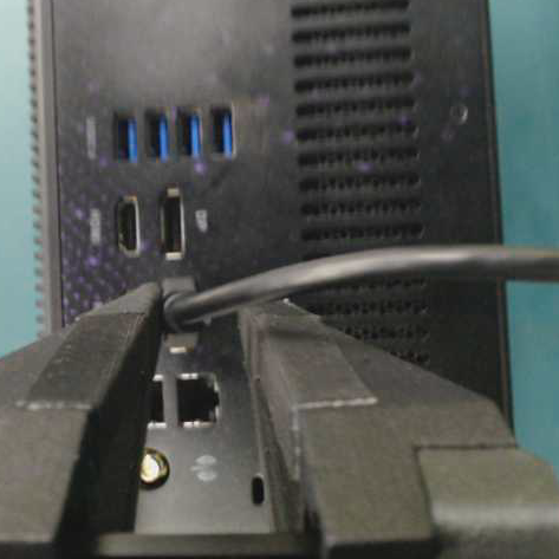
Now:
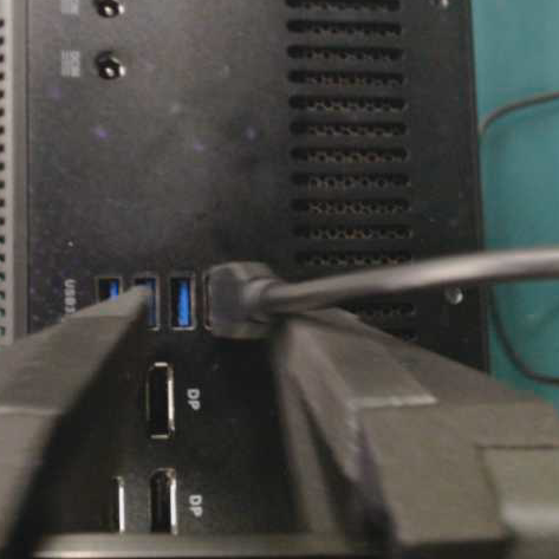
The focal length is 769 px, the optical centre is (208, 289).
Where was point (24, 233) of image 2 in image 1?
[52, 80]
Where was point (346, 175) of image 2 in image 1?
[344, 4]
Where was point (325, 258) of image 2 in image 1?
[326, 85]
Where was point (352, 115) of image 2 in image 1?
out of view
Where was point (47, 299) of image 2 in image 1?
[73, 136]
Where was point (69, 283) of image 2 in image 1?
[90, 121]
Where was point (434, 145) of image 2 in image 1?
out of view
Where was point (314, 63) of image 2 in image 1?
out of view
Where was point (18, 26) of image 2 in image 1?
out of view
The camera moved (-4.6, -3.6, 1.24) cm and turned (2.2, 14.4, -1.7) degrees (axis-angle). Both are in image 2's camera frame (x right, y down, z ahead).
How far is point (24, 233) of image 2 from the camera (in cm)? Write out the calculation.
Same point in image 1: (52, 80)
Lens distortion: small
Corrected for the turn = (52, 80) rotated by (-2.2, -14.4, 1.7) degrees = (-155, 87)
Shift in x = -155 − 24 = -179 px
Pixels from centre = -155 − 208 = -363 px
Depth = (focal length × move right − pixels from centre × move ahead) ÷ shift = (769 × (-4.6) − (-363) × 1.24) ÷ (-179) = (-3537.4 − (-450.12)) ÷ (-179) = -3087.28 ÷ (-179) = 17.2 cm
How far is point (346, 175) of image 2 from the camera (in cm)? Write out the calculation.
Same point in image 1: (344, 4)
Lens distortion: small
Corrected for the turn = (344, 4) rotated by (-2.2, -14.4, 1.7) degrees = (156, 42)
Shift in x = 156 − 346 = -190 px
Pixels from centre = 156 − 208 = -52 px
Depth = (focal length × move right − pixels from centre × move ahead) ÷ shift = (769 × (-4.6) − (-52) × 1.24) ÷ (-190) = (-3537.4 − (-64.48)) ÷ (-190) = -3472.92 ÷ (-190) = 18.3 cm
